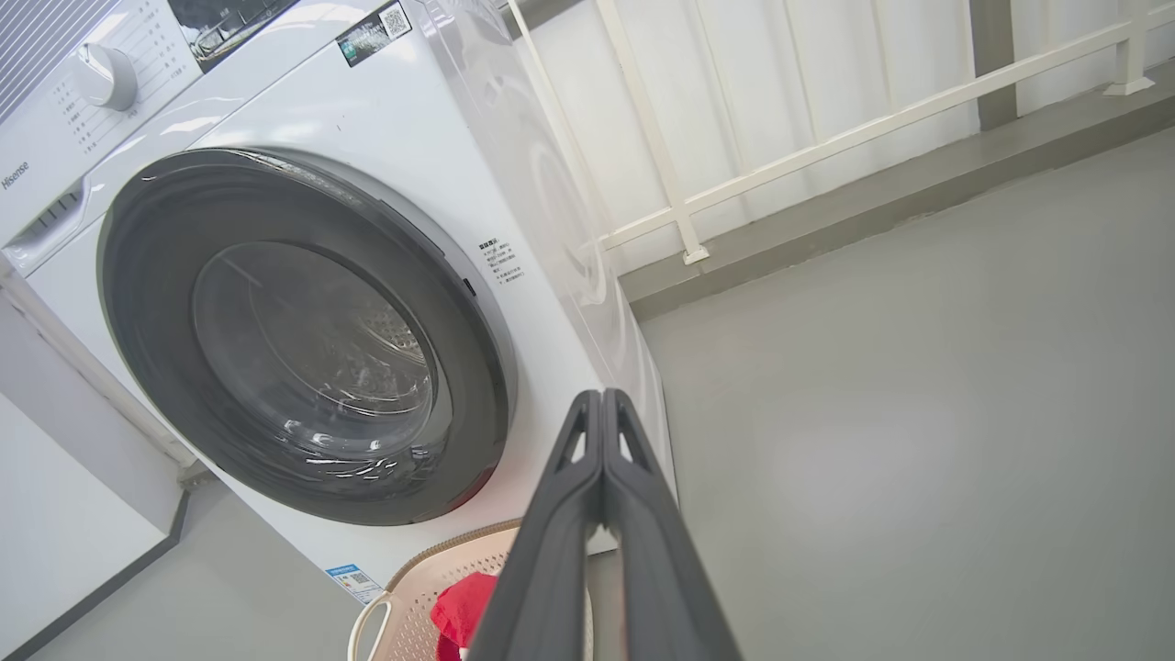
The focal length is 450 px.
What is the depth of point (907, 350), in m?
0.710
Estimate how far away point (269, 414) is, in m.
0.575
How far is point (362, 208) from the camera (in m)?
0.377
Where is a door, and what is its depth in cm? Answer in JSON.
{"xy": [146, 302], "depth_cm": 47.0}
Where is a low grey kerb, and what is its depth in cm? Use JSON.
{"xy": [872, 212], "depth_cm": 105.3}
